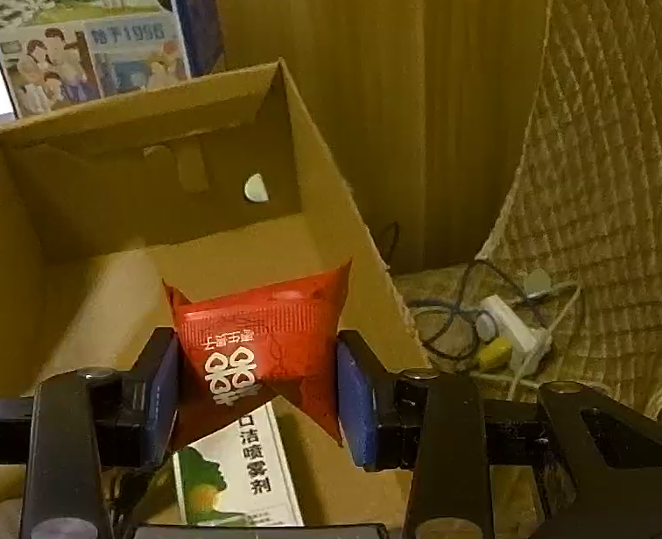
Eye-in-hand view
In this picture, how far from the camera is the surface at (157, 230)? ~477 millimetres
Tell me which of the surface at (31, 36) and the surface at (319, 226) sits nearer to the lens. the surface at (319, 226)
camera to the surface at (210, 69) distance pls ~616 millimetres
How far apart are the surface at (319, 226) and the surface at (157, 230) in real space, point to point? ~133 millimetres
Is the surface at (488, 54) at less than 1000 millimetres from the camera? Write 1 for yes and 0 for no. 1
What is the depth value of the surface at (498, 322)? ~803 millimetres
